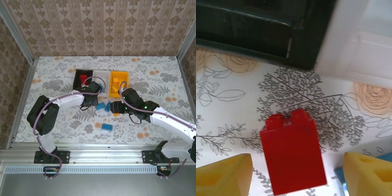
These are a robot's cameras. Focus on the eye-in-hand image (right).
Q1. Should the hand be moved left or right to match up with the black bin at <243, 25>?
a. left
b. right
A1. a.

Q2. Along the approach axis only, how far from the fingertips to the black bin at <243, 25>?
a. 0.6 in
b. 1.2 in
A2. a.

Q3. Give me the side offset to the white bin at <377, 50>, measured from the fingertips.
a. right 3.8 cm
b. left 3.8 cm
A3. a.

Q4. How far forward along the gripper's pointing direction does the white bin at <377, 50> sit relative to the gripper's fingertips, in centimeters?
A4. 1.1 cm.

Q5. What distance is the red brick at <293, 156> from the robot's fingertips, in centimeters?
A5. 0.4 cm.

